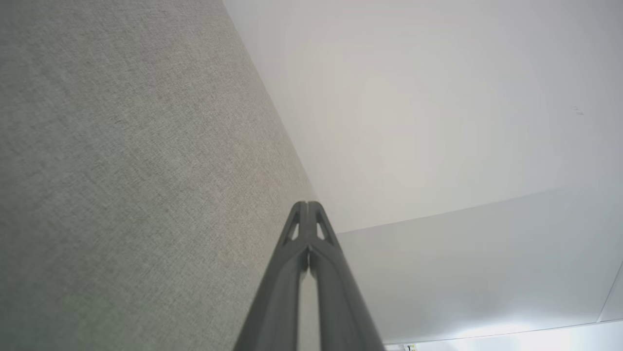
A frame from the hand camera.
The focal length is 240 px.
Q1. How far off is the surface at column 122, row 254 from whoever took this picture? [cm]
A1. Around 13.1 cm.

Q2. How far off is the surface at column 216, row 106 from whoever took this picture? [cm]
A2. Around 24.3 cm.

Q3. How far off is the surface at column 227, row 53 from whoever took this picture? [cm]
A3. Around 30.2 cm.

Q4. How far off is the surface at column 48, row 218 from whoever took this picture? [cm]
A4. Around 10.6 cm.

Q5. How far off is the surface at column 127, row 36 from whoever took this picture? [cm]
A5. Around 17.0 cm.

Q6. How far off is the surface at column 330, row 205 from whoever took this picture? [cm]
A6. Around 82.5 cm.

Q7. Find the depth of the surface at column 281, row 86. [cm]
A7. Its depth is about 62.3 cm.

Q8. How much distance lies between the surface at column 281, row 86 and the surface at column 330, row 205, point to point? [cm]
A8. The distance is about 42.6 cm.

